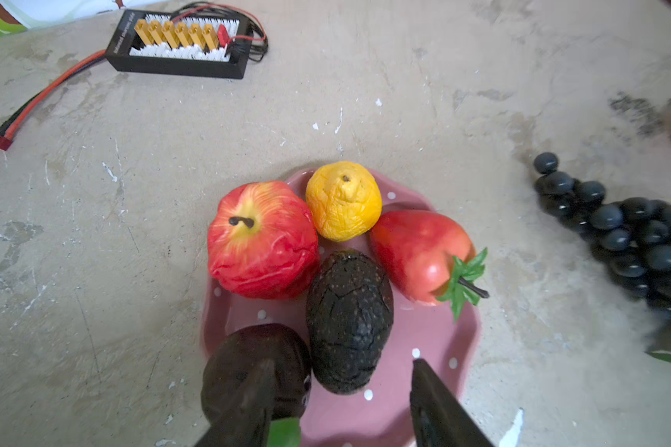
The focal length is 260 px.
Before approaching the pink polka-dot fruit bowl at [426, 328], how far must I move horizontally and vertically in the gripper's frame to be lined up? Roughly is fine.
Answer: The sideways and vertical offset from the gripper's axis to the pink polka-dot fruit bowl at [426, 328] is 6 cm right and 6 cm down.
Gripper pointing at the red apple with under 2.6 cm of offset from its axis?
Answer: no
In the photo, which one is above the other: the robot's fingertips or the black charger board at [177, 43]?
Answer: The black charger board at [177, 43] appears above the robot's fingertips in the photo.
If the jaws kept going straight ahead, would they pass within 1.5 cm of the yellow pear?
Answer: no
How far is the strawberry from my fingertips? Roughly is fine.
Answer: I'd put it at 9 cm.
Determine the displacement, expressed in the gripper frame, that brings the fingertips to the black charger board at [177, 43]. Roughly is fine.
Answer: I'd say 18 cm left, 13 cm up and 27 cm forward.
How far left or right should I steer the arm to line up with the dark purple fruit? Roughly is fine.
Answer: Around 5 cm left.
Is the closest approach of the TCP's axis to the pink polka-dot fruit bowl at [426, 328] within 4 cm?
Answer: no
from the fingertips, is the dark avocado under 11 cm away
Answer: yes
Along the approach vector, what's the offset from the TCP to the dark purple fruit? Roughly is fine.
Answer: Close to 4 cm.
